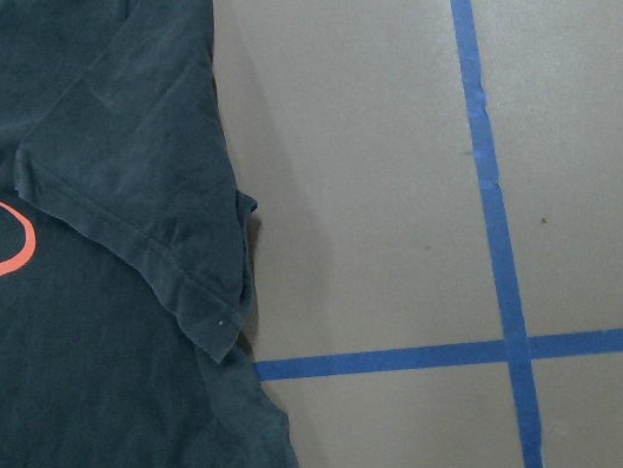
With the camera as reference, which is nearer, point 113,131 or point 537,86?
point 537,86

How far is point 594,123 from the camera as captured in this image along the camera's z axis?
10.10 inches

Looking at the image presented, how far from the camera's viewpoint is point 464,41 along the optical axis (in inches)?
11.01

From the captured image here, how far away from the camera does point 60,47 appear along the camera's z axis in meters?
0.348

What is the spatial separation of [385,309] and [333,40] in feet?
0.490

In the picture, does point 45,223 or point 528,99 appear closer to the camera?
point 528,99

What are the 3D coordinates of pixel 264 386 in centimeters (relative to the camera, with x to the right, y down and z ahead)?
(-2.4, 7.7, 27.9)

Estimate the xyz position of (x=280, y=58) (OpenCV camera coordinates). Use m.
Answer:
(-0.017, -0.100, 0.307)

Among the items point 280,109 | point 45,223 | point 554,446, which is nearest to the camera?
point 554,446

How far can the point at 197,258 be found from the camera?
0.879 feet

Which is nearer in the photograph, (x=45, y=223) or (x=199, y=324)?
(x=199, y=324)

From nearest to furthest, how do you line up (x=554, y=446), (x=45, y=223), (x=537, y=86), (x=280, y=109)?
(x=554, y=446)
(x=537, y=86)
(x=280, y=109)
(x=45, y=223)

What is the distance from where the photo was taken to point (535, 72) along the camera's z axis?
0.267m

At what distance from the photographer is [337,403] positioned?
0.267 meters

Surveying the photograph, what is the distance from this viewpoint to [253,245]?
11.50 inches

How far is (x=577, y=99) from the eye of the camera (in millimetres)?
260

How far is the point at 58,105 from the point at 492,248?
0.847ft

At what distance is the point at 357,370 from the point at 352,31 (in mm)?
181

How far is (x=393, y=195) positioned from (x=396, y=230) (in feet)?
0.060

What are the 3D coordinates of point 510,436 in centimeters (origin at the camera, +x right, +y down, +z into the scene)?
(8.9, 9.0, 24.5)

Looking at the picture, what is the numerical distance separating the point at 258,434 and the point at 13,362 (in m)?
0.161

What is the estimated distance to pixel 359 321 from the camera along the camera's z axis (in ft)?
0.888

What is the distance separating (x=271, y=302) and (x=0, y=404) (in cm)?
17.3
